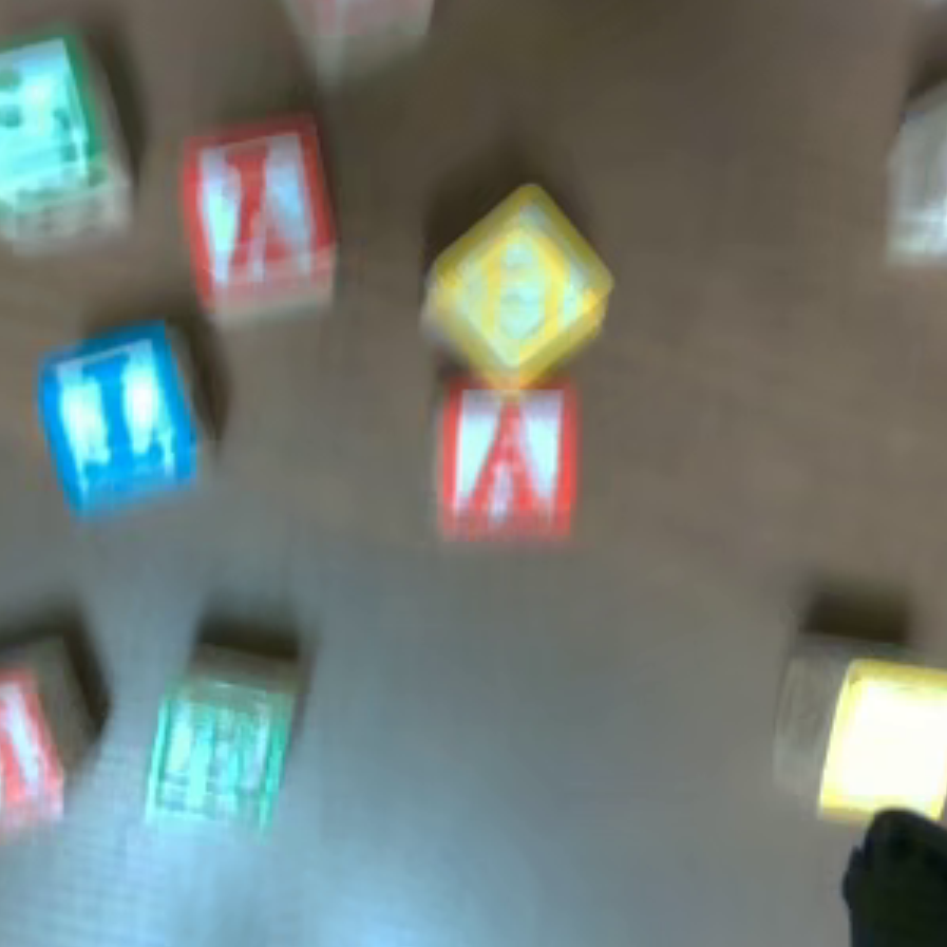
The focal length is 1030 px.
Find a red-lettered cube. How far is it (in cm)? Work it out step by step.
Position in the image: (258, 204)
Edge pixels: (187, 232), (328, 208)
Size in the image = sqrt((328 - 187)^2 + (232 - 208)^2) = 143 px
Actual size ≈ 3.1 cm
Distance from the camera = focal length * actual size / size in the image = 1030 * 3.1 / 143 = 22.3 cm
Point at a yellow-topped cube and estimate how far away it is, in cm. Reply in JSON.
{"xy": [891, 752], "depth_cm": 23.8}
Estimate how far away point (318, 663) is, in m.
0.264
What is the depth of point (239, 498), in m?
0.261
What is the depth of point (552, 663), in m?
0.265
